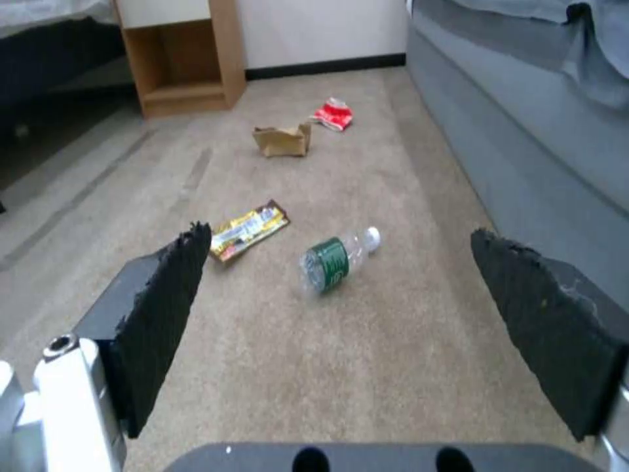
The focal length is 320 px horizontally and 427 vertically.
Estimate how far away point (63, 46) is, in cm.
112.3
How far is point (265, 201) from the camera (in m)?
0.824
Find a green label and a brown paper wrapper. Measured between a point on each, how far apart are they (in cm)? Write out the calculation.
Green label: pixel (330, 251), depth ≈ 54.7 cm
Brown paper wrapper: pixel (274, 141), depth ≈ 98.8 cm
Offset across the image ≈ 28.5 cm
Depth offset = 98.8 - 54.7 = 44.1 cm
Total distance = √(offset across the image² + depth offset²) = √(28.5² + 44.1²) = 52.5 cm
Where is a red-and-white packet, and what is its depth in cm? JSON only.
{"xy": [335, 115], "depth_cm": 116.5}
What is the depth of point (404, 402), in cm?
42.1
